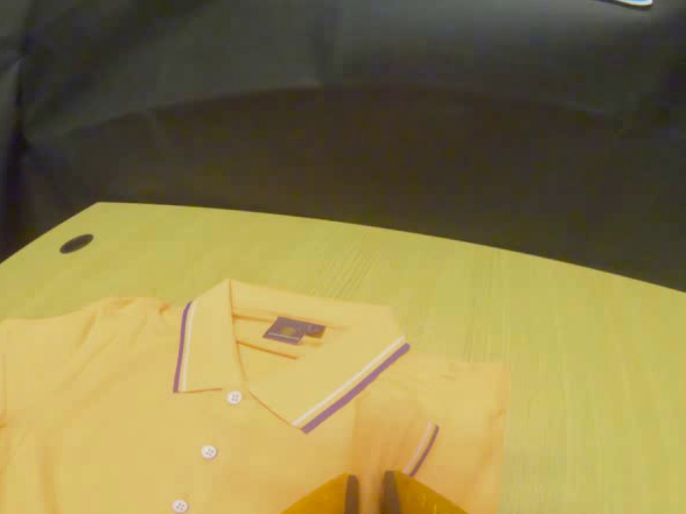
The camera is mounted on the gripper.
camera range to the small dark neck label located at 294,329	26.8 cm
point 205,301 z distance from camera	28.5 cm
proximity winner point 385,47 vs the orange polo shirt located at 117,470	The orange polo shirt located at 117,470
range to the pale wooden table located at 607,353	22.6 cm
estimated depth of point 604,183	31.1 cm
Euclidean distance the orange polo shirt located at 117,470 to the pale wooden table located at 607,353	35.2 cm
point 271,471 z distance from camera	16.2 cm
